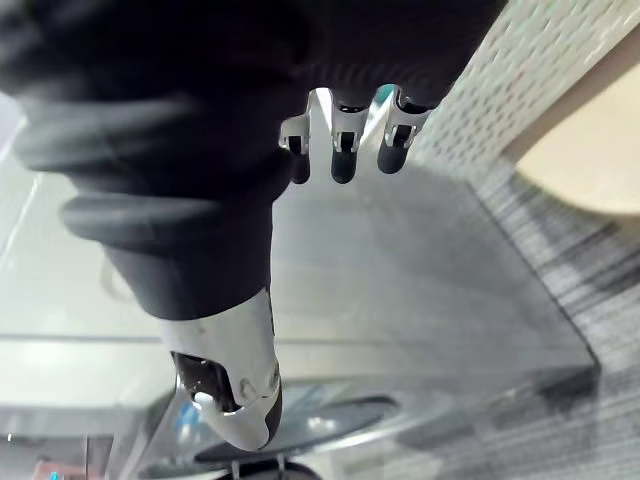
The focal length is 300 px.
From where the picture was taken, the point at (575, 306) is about 55 centimetres away.
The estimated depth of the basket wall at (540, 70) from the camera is 25 centimetres.
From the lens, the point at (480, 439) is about 66 centimetres away.
